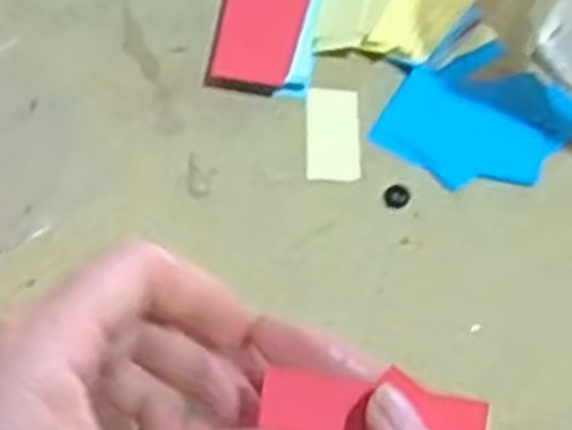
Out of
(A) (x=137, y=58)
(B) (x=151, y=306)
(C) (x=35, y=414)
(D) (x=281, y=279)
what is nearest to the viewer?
(C) (x=35, y=414)

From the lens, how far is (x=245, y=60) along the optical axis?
436mm

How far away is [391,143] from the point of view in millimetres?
425

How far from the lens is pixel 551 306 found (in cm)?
39.5

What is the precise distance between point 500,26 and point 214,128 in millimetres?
145

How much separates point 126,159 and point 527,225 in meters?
0.161

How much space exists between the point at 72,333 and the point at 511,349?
18.8 cm

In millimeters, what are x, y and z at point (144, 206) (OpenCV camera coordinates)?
(-56, -4, 398)

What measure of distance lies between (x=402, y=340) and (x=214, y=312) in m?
0.113

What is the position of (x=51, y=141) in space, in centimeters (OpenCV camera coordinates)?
(-9.6, -3.0, 41.0)

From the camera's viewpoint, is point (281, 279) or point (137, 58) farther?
point (137, 58)

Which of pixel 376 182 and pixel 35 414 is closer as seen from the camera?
pixel 35 414

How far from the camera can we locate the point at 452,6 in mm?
457

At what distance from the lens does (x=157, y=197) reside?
40.0 centimetres

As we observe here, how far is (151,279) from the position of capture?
27.8cm

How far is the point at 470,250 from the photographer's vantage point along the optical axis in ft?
1.318

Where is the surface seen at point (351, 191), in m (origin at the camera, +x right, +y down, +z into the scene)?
(0.026, -0.009, 0.413)

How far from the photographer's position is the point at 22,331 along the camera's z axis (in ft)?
0.827

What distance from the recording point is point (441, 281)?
0.395 meters

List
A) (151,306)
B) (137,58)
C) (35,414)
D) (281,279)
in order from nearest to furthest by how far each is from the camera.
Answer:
1. (35,414)
2. (151,306)
3. (281,279)
4. (137,58)

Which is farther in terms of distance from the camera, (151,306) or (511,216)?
(511,216)

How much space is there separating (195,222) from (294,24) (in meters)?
0.107

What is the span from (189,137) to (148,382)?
141 millimetres
